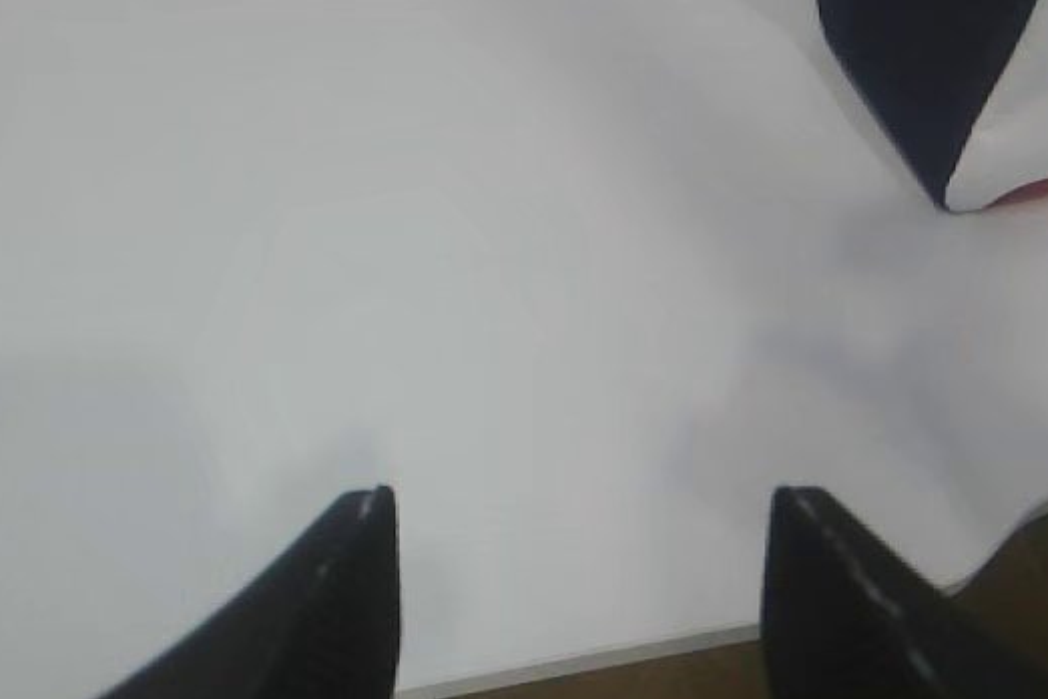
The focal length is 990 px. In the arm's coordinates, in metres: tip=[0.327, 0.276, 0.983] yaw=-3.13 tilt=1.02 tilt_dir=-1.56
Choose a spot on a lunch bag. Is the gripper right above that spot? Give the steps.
Lunch bag: at (966, 31)
Where the gripper would land: below the image
Offset right in the image ≈ 0.151 m
Offset up in the image ≈ 0.272 m
Image right, in the arm's axes = (cos(yaw), sin(yaw)) = (cos(-3.13), sin(-3.13)) = (-1.000, -0.012)
Image up, in the arm's axes = (-sin(yaw), cos(yaw)) = (0.012, -1.000)
Move = offset right × image right + offset up × image up = 0.151 × (-1.000, -0.012) + 0.272 × (0.012, -1.000) = (-0.148, -0.274) m
New position = tip + move = (0.327, 0.276) + (-0.148, -0.274) = (0.179, 0.002) m
Distance to move = √((-0.148)² + (-0.274)²) = 0.311 m
Lined up (within 0.02 m)? 0.311 ≥ 0.02, so no
